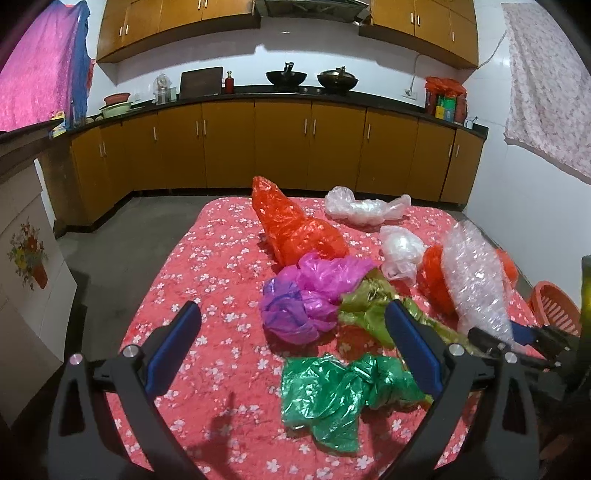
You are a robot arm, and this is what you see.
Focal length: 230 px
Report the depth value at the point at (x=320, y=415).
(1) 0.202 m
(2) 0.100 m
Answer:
2
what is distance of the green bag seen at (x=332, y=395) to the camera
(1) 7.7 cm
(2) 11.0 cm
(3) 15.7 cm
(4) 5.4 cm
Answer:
2
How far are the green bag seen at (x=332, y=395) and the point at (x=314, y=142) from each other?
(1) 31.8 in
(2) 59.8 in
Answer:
2
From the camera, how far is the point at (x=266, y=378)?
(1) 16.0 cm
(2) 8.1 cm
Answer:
1
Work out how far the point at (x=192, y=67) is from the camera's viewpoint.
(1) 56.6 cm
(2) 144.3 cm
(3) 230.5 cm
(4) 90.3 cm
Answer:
2
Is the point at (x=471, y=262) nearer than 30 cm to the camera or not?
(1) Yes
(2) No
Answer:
1
